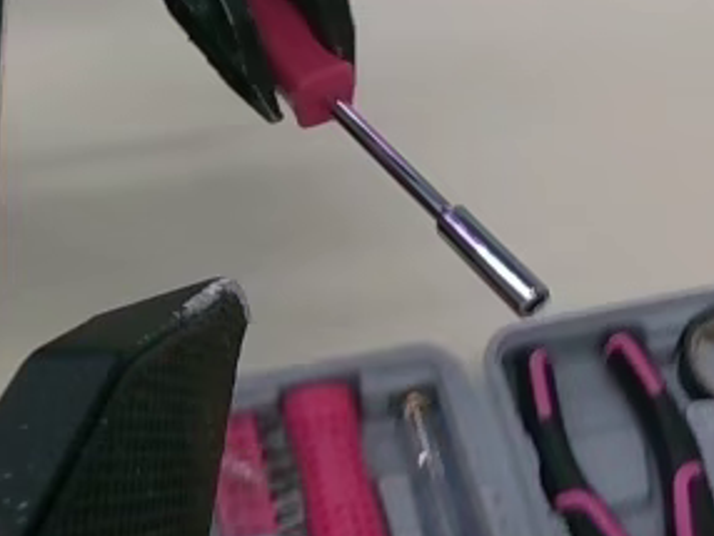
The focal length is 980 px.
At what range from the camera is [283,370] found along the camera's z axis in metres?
0.34

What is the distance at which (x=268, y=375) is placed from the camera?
13.31 inches

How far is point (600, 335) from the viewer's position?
34.1 cm

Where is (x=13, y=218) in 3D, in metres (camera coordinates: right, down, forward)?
(-0.138, -0.021, 0.421)

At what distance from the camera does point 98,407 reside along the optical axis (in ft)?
0.23

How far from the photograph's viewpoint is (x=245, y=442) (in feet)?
1.06

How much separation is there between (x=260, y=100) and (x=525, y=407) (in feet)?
0.43

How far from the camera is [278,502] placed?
1.025ft

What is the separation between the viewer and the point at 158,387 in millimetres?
81

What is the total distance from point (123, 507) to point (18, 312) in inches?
13.06

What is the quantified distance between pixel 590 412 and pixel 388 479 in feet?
0.24

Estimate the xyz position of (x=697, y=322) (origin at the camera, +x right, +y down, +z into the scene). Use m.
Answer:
(0.123, 0.020, 0.340)

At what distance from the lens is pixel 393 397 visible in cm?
33.2

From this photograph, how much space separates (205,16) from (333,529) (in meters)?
0.15

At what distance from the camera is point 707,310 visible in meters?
0.34

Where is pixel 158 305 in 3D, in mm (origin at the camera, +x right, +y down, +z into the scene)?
(-18, 3, 93)
